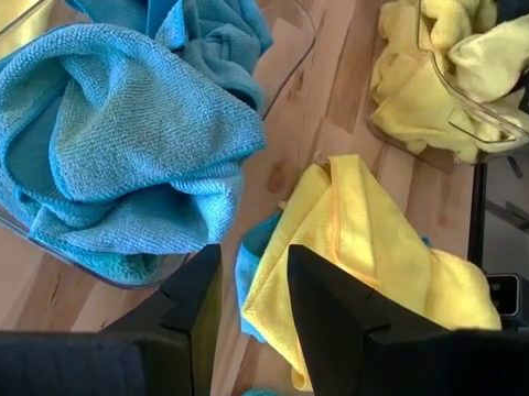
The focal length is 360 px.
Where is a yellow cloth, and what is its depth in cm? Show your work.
Position in the image: (492, 55)
Edge pixels: (496, 26), (517, 81)
Apparent size = sqrt((517 - 496)**2 + (81 - 26)**2) = 59 px
True size ~ 5.6 cm
Distance from the camera = focal length * true size / apparent size = 360 * 5.6 / 59 = 34.2 cm
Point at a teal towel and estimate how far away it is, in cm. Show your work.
Position in the image: (105, 141)
Edge pixels: (29, 235), (163, 46)
Apparent size = sqrt((163 - 29)**2 + (235 - 46)**2) = 232 px
True size ~ 12.2 cm
Distance from the camera = focal length * true size / apparent size = 360 * 12.2 / 232 = 18.9 cm
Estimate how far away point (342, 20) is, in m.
0.462
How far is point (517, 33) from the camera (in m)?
0.328
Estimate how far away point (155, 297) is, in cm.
7.1
